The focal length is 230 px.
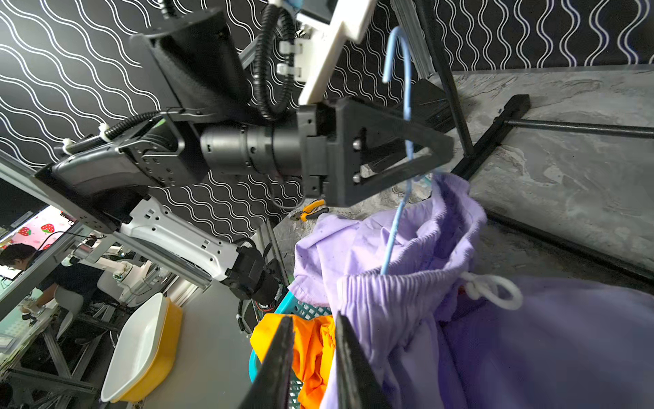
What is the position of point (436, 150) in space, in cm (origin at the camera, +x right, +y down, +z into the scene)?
(8.6, -3.3, 16.5)

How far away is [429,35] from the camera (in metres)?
0.316

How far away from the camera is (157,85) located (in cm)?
18.6

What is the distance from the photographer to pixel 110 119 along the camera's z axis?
552mm

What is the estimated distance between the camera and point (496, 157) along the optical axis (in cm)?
43.6

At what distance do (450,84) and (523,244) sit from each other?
0.246 m

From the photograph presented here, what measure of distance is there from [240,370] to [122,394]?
317 mm

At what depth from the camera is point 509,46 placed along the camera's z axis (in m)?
0.542

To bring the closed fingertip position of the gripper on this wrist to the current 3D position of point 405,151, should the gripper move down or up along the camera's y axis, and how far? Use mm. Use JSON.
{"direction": "up", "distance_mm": 86}

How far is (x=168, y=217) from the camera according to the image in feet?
1.332

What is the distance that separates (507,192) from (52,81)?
928 mm

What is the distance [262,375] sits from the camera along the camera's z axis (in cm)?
6.6

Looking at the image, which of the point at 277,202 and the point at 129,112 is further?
the point at 277,202

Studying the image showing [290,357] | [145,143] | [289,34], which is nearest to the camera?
[290,357]

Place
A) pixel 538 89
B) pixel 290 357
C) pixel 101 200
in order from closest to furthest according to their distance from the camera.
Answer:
1. pixel 290 357
2. pixel 101 200
3. pixel 538 89

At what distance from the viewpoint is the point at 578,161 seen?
1.144 ft

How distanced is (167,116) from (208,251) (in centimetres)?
28.3

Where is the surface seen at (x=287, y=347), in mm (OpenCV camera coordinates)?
(-10, 46, 77)

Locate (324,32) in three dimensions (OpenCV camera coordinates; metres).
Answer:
(0.005, -0.104, 0.152)

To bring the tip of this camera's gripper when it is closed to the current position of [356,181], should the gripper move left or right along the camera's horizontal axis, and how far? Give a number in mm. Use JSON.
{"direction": "right", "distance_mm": 29}

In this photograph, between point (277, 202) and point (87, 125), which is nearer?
point (87, 125)

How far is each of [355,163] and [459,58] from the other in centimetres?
73.8

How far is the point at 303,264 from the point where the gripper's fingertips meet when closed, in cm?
30.0

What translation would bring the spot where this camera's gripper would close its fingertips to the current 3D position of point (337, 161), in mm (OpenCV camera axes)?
(14, -77, 69)

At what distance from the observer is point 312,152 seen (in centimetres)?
17.0

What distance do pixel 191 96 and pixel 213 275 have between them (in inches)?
13.81

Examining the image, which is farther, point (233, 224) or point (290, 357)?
point (233, 224)
